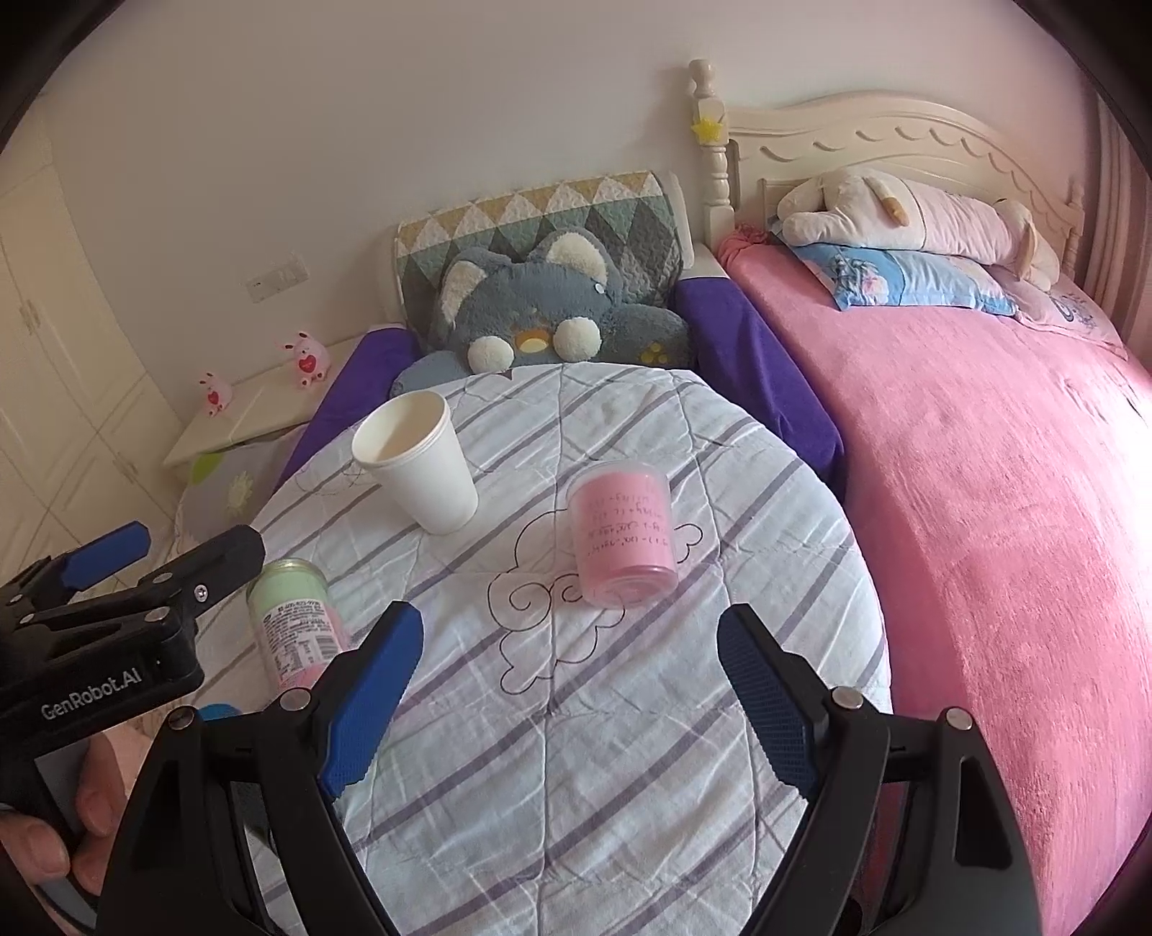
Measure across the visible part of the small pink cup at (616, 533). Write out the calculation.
Real size ≈ 5.6 cm
Edges: (574, 538), (672, 528)
Size in the image = √((672 − 574)² + (538 − 528)²) = 99 px
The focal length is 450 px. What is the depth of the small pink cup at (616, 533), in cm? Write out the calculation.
Distance = focal length × real size / size in the image = 450 × 5.6 / 99 = 25.5 cm
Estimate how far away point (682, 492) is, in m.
0.311
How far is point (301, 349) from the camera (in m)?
1.067
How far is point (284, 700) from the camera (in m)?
0.068
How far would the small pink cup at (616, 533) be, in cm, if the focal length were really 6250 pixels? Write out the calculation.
Distance = focal length × real size / size in the image = 6250 × 5.6 / 99 = 353.5 cm
